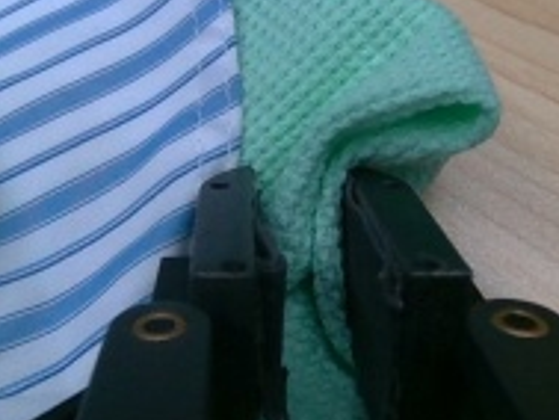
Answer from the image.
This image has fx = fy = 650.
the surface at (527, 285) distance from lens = 11.5 centimeters
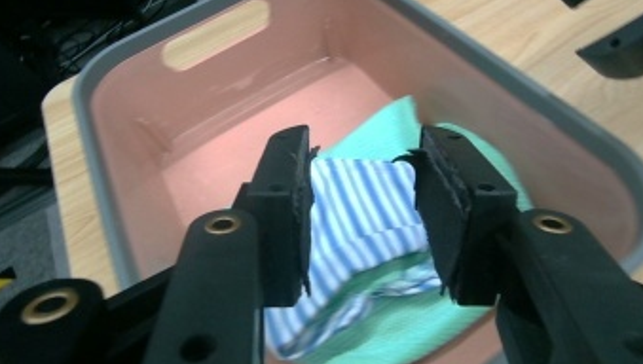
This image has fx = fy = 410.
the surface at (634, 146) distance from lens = 24.9 centimeters
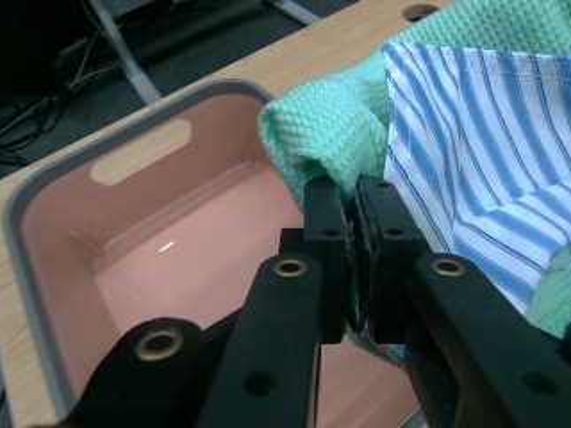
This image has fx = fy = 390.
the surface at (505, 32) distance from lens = 13.9 centimeters
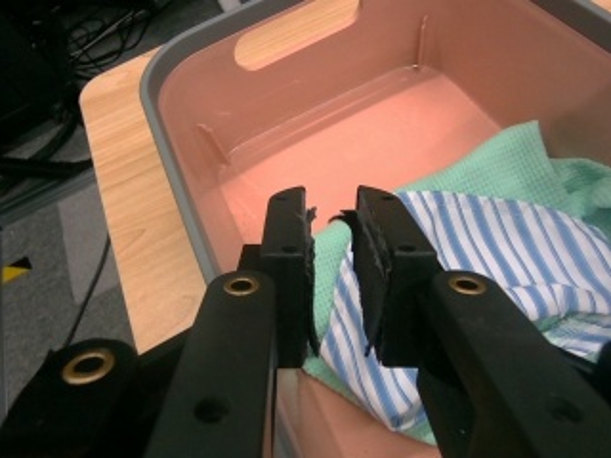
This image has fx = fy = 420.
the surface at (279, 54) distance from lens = 25.5 centimeters
